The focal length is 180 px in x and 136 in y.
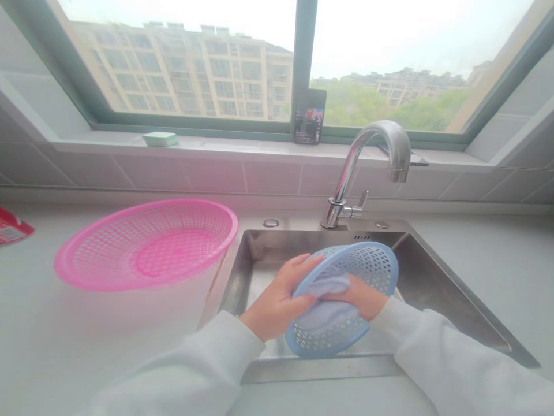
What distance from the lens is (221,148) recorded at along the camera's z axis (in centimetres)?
47.6

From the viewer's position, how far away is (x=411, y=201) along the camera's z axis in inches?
21.55

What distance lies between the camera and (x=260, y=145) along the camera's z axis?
1.660 ft

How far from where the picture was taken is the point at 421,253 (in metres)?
0.419

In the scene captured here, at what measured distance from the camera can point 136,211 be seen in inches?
17.38

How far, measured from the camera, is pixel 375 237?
89.4cm

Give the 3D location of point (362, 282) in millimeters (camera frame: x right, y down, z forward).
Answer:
(134, 157, 273)

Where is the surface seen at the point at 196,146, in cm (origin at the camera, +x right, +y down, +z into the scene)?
(-19.7, -20.3, 48.7)

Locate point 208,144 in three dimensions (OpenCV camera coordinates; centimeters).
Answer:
(-17.6, -22.2, 50.8)

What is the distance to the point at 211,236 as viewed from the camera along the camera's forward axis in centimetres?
47.1

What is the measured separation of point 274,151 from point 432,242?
616 mm

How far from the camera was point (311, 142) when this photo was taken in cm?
51.0

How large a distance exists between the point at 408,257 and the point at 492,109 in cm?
59.0

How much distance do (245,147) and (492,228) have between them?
2.669 ft

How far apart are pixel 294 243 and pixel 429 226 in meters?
0.513

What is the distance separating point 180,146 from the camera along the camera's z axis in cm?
49.6
